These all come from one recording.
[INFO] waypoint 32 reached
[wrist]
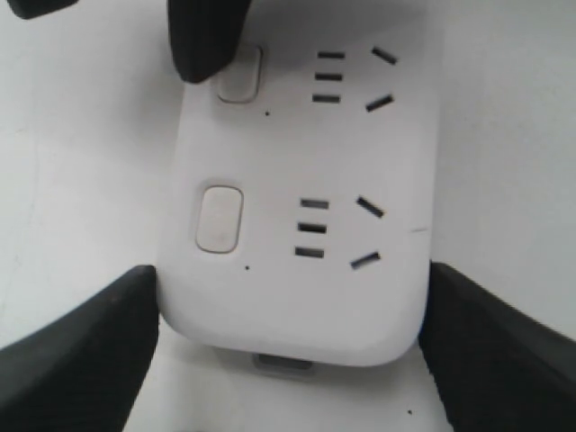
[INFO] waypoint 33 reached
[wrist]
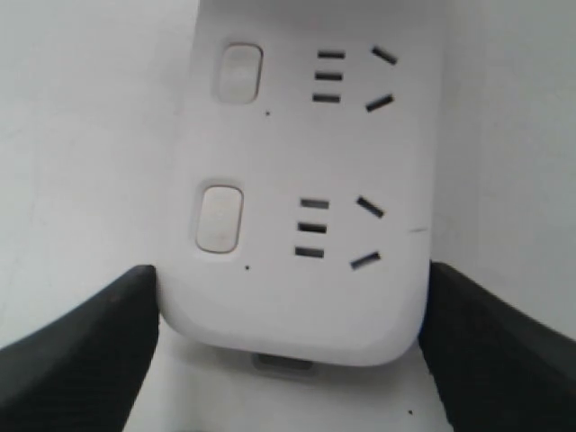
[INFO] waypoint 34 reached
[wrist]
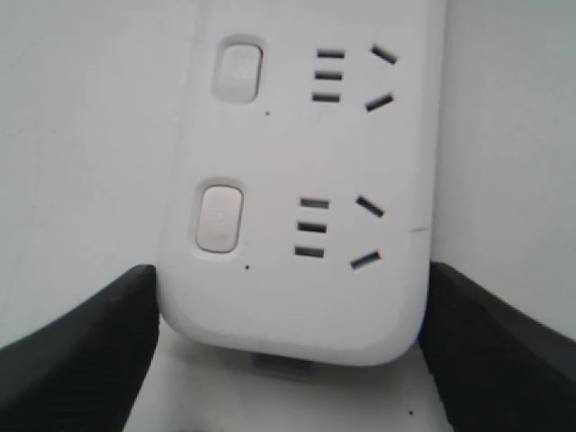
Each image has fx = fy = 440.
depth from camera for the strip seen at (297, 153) approximately 0.112 meters
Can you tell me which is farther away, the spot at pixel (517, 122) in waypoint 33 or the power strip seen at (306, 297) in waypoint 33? the spot at pixel (517, 122) in waypoint 33
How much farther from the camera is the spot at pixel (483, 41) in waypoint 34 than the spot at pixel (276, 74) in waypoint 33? 0.031 meters
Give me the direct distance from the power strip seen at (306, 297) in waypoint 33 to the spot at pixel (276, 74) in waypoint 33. approximately 0.060 meters
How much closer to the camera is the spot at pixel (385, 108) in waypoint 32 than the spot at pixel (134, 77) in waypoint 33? 0.047 meters
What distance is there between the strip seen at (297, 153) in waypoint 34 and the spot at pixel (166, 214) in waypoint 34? approximately 0.038 meters
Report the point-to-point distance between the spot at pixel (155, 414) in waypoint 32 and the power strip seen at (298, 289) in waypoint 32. approximately 0.040 meters
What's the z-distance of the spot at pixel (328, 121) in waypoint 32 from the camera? approximately 0.116 meters
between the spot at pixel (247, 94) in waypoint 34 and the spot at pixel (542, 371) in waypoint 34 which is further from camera the spot at pixel (247, 94) in waypoint 34
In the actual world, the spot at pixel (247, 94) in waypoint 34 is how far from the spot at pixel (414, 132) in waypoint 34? approximately 0.044 meters
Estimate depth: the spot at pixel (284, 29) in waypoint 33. approximately 0.123 meters
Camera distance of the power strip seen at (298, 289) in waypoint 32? approximately 0.107 meters
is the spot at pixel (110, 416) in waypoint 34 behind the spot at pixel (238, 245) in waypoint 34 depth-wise no
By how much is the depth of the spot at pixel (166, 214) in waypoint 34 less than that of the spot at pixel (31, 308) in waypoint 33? 0.034 meters
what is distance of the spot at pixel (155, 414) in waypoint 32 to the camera approximately 0.085 meters
